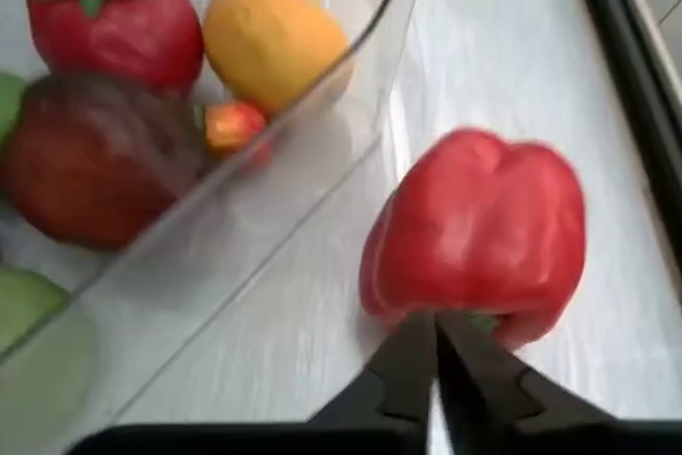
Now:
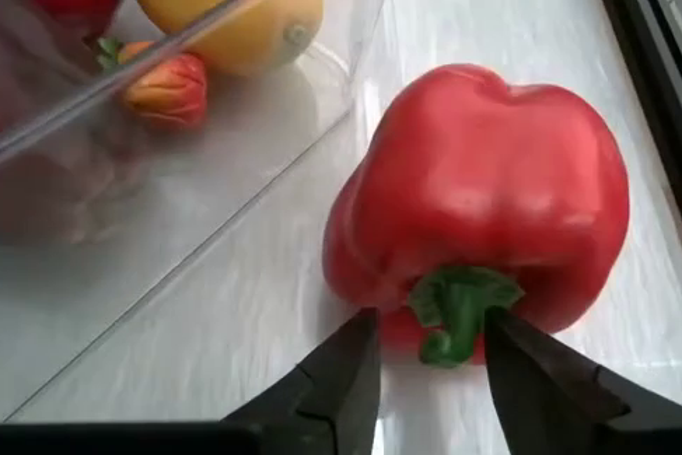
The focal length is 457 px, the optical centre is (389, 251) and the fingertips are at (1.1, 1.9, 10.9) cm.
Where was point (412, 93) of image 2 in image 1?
[422, 164]
